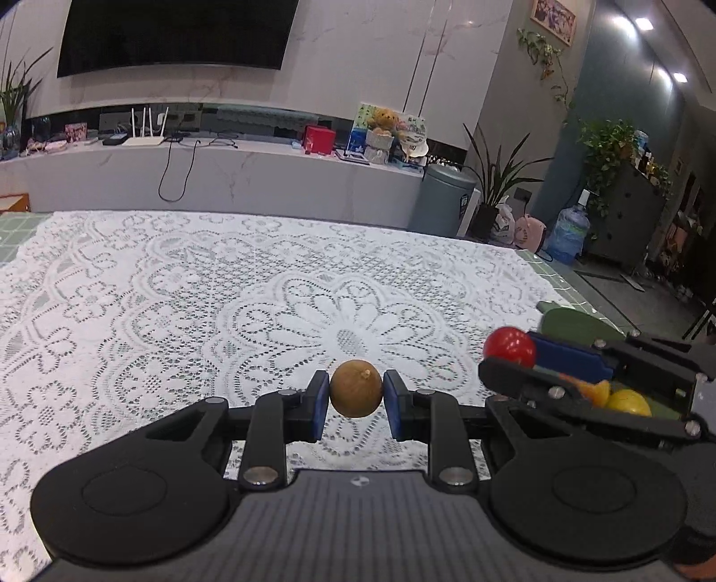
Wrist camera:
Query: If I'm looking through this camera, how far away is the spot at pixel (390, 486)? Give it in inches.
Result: 2.3
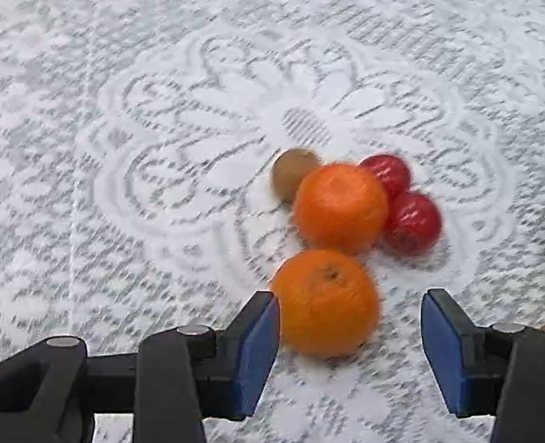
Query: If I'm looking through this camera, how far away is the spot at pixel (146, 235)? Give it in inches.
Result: 11.0
